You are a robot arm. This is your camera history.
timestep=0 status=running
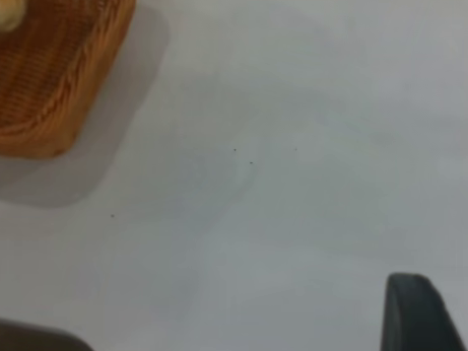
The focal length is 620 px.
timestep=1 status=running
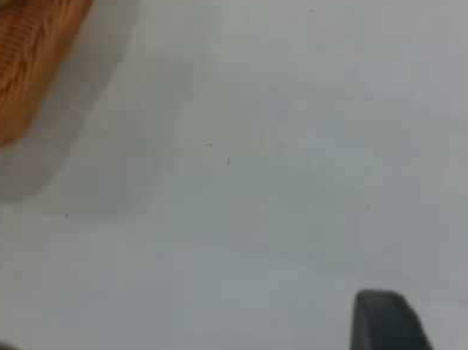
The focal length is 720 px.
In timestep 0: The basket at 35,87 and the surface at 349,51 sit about 25.6 cm from each other.
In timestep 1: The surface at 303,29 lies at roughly 52.2 cm from the camera.
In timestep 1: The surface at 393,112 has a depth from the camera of 49.2 cm.
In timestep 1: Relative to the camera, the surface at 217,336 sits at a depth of 41.8 cm.
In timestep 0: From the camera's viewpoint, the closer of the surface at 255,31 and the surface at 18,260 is the surface at 18,260.
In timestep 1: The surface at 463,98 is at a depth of 49.9 cm.
